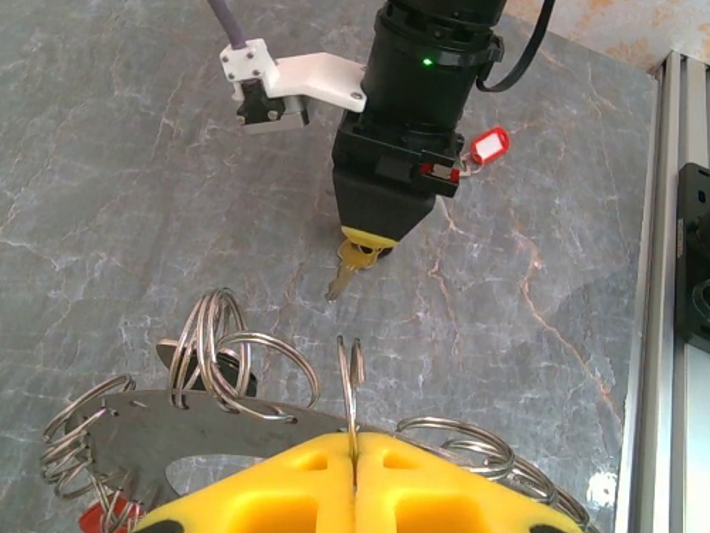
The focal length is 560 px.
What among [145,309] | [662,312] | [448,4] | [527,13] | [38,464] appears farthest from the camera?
[527,13]

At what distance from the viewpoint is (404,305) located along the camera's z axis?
35.4 cm

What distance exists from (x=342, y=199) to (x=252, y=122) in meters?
0.065

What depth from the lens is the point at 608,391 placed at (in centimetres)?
35.1

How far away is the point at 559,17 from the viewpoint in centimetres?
65.7

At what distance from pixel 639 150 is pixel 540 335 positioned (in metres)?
0.253

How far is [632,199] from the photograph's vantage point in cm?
46.6

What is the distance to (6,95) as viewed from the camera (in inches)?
14.96

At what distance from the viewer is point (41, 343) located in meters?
0.289

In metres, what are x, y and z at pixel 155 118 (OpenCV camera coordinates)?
(-0.145, -0.107, 0.399)

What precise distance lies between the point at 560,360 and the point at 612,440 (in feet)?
0.177

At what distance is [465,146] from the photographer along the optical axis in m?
0.458

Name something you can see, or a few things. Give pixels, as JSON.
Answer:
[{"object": "red tag", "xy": [94, 523]}]

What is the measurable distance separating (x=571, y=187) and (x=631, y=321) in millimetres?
124

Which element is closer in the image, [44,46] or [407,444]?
[407,444]

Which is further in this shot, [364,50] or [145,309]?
[364,50]

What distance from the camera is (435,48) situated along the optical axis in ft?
0.802

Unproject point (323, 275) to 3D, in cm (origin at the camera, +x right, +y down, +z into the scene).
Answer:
(-2.0, 0.6, 35.3)
